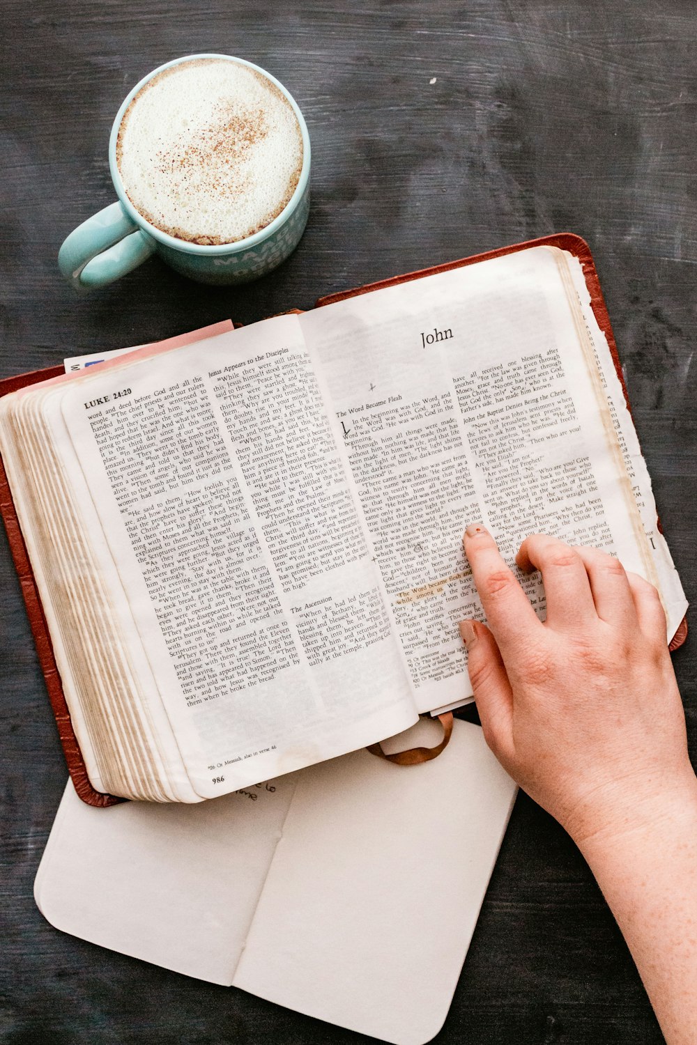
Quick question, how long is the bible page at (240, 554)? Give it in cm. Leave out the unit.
21.5

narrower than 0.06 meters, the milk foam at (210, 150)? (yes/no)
No.

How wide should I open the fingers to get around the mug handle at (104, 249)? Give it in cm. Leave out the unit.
4.0

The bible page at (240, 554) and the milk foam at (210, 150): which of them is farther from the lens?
bible page

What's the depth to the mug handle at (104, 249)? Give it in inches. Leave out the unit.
16.6

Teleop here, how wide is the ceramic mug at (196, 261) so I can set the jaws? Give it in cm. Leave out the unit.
11.5

